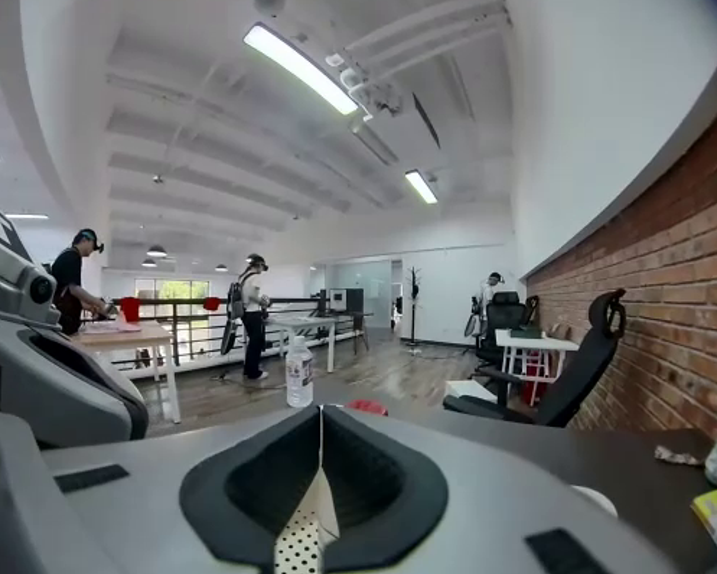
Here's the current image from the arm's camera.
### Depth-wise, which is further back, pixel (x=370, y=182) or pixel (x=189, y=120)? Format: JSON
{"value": "pixel (x=370, y=182)"}

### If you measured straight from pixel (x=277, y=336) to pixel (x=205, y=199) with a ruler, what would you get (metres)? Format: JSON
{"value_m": 3.91}

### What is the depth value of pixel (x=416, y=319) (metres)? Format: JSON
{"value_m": 5.04}

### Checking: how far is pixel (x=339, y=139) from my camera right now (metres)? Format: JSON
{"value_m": 3.09}

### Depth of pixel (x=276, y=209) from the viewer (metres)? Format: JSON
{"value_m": 5.42}

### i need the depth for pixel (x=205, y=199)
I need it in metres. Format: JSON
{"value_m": 4.43}

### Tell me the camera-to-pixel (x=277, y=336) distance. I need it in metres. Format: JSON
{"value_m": 3.99}

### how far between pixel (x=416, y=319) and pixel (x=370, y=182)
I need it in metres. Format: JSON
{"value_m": 3.21}

